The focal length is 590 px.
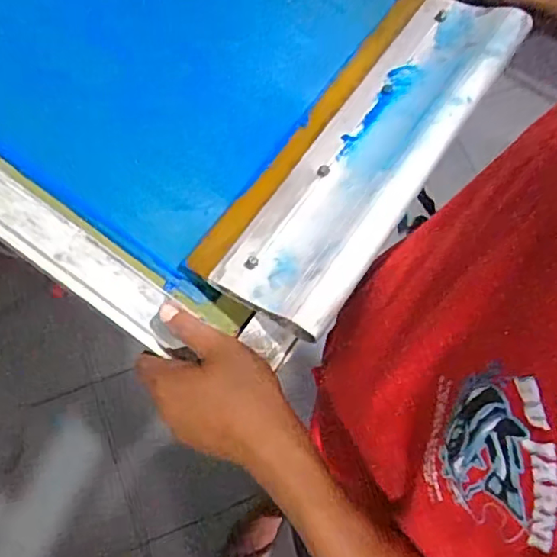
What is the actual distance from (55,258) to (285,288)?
6.71 inches

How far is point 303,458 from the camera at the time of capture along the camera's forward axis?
372 mm

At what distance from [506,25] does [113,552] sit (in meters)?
1.34

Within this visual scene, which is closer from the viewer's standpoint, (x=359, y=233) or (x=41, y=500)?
(x=359, y=233)

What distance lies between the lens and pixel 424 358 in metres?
0.35

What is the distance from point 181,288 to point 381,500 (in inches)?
8.32

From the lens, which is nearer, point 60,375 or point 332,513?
point 332,513

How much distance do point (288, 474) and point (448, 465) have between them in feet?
0.37

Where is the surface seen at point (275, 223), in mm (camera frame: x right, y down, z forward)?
(-3, -42, 457)

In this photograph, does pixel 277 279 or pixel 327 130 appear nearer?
pixel 277 279

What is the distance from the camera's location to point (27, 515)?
142.2 cm

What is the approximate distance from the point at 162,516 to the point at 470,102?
1270mm

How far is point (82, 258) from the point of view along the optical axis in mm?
432

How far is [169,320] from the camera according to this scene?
0.41 meters

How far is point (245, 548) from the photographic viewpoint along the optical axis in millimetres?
1297

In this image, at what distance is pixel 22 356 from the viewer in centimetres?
153.1

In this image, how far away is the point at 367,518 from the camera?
36.4 cm

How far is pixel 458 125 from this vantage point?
47.0 centimetres

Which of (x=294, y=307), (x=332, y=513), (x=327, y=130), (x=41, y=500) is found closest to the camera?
(x=332, y=513)

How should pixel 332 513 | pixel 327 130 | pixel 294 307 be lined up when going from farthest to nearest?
pixel 327 130
pixel 294 307
pixel 332 513

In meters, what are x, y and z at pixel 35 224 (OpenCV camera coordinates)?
(-0.179, -0.040, 0.432)

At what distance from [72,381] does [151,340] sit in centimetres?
123.6

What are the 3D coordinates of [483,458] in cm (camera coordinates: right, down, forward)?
(9.3, 8.2, 27.1)
